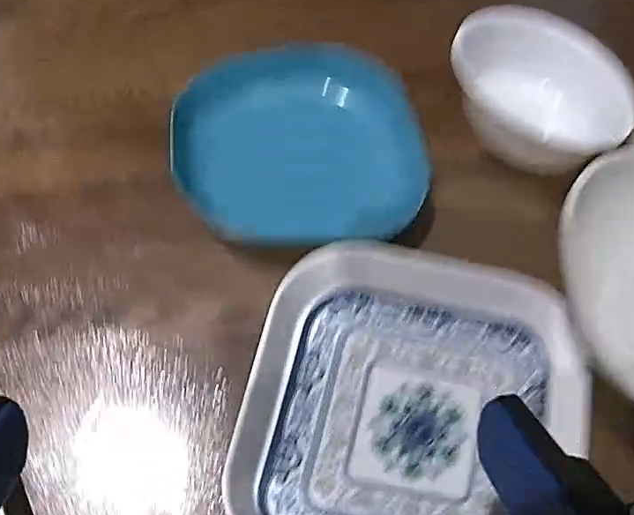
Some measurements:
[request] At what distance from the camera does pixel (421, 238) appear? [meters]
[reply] 0.286 meters
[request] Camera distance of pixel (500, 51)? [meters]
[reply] 0.318 meters
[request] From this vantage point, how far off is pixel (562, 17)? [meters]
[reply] 0.406 meters
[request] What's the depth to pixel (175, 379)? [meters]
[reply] 0.239 meters
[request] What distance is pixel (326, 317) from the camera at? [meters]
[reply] 0.253 meters
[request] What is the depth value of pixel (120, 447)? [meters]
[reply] 0.220 meters
